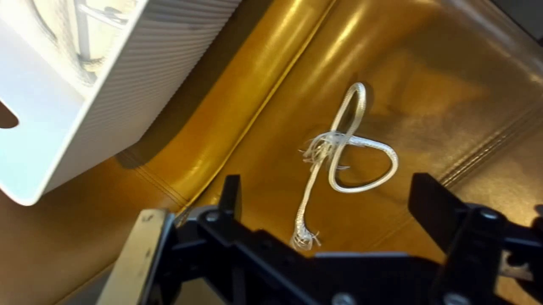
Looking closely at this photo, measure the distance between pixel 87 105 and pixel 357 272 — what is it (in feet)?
0.76

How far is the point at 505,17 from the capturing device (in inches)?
11.33

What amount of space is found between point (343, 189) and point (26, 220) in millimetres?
346

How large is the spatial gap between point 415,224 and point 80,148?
36.1cm

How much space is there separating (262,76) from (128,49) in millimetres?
158

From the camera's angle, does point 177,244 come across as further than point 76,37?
No

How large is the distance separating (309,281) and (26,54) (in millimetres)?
480

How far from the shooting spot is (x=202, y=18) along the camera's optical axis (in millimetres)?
285

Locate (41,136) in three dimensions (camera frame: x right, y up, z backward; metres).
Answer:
(-0.247, 0.018, -0.336)

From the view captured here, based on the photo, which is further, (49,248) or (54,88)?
(54,88)

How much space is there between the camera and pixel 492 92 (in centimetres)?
30.3

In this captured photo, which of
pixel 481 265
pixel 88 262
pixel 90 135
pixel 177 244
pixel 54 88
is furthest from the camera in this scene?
pixel 54 88

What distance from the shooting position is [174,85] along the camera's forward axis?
35.9cm

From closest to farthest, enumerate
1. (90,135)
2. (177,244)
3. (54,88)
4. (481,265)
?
(481,265), (177,244), (90,135), (54,88)

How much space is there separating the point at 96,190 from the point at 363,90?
33.3 cm

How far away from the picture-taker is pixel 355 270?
3.54 inches

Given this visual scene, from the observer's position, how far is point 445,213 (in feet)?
0.42

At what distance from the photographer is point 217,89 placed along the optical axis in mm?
368

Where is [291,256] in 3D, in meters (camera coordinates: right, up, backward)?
(0.006, -0.029, -0.088)

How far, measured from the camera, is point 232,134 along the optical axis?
0.39 metres

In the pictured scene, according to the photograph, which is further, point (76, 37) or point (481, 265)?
point (76, 37)

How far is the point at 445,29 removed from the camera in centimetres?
29.5

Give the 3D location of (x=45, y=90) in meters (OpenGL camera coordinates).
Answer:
(-0.277, 0.077, -0.382)
